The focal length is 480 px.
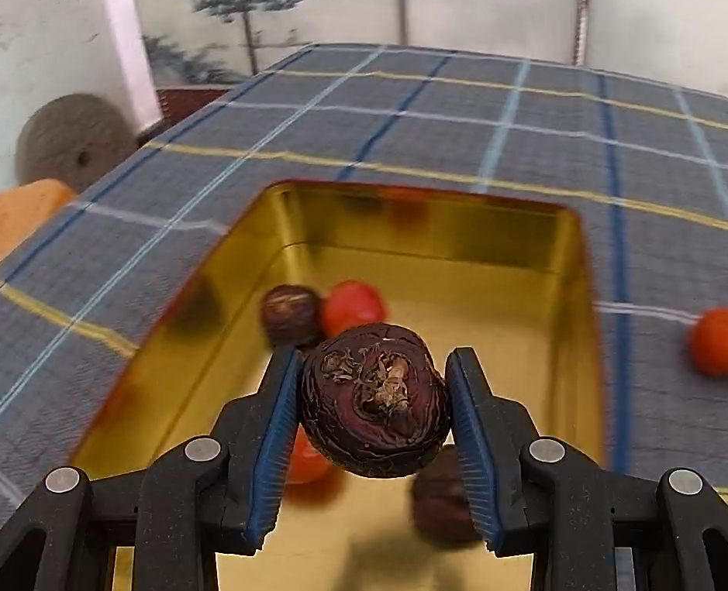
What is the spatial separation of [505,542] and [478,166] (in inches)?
13.13

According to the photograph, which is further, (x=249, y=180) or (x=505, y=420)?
(x=249, y=180)

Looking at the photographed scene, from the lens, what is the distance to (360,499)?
18.3 cm

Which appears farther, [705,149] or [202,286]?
[705,149]

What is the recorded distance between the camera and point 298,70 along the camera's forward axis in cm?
57.1

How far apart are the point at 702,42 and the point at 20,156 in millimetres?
1809

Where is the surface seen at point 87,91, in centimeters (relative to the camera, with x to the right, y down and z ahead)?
(-98.6, -68.7, 136.0)

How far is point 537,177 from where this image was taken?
1.123 feet

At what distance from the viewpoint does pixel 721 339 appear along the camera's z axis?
18.4 centimetres

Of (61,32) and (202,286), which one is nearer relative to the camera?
(202,286)

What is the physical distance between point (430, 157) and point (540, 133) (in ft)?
0.37

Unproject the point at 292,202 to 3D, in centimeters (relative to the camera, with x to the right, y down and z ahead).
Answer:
(-4.2, -5.4, 27.4)

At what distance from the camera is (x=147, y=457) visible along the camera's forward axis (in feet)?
0.61

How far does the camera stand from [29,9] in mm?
1031

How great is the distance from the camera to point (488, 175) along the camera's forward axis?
13.70 inches

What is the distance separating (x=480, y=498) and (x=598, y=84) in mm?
568

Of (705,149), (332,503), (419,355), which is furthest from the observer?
(705,149)

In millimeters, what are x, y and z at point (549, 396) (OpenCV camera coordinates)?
(86, 49, 209)

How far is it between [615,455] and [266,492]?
0.17 metres

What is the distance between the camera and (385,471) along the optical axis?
0.10 meters

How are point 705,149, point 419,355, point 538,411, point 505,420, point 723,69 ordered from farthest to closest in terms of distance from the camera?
point 723,69, point 705,149, point 538,411, point 419,355, point 505,420

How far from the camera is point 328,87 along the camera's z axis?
0.51m

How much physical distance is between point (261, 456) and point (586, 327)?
0.501ft
